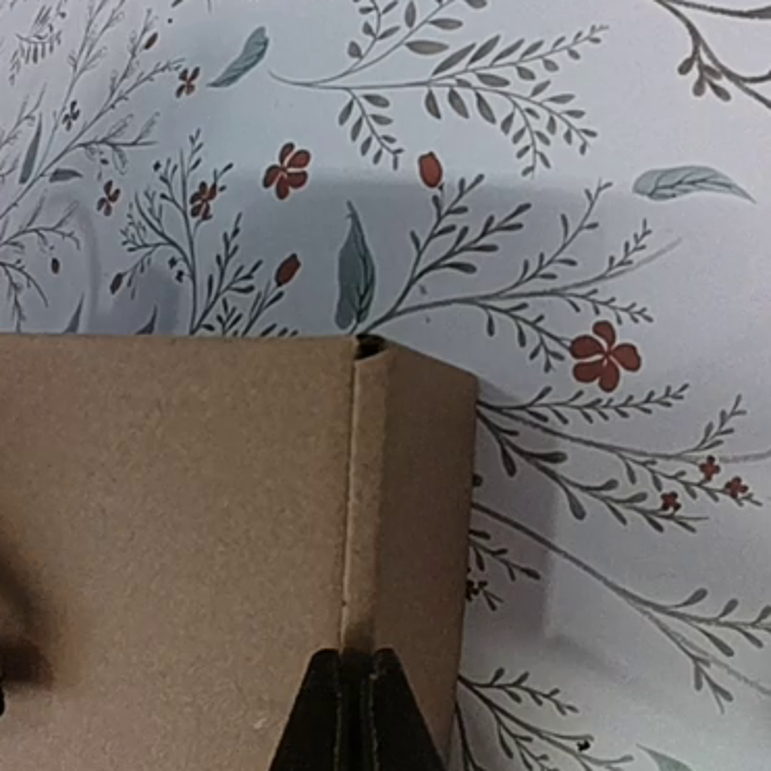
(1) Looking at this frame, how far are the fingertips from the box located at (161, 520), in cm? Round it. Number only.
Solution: 4
